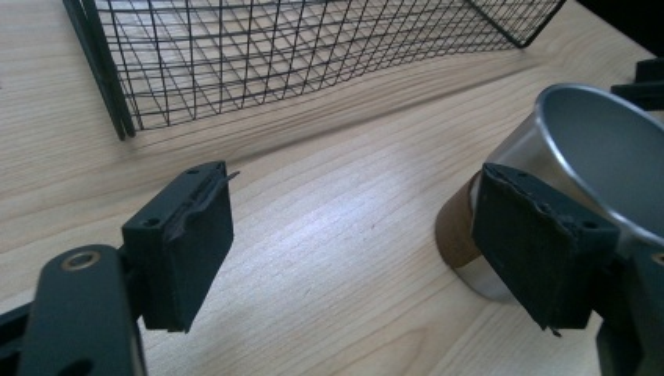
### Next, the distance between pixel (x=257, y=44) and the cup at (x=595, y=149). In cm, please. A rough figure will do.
21

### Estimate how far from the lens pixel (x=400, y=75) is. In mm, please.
263

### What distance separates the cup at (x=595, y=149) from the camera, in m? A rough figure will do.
0.16

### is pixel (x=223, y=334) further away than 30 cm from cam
No.

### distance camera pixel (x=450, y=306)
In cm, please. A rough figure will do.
17

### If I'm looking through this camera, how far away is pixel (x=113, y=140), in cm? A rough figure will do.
17

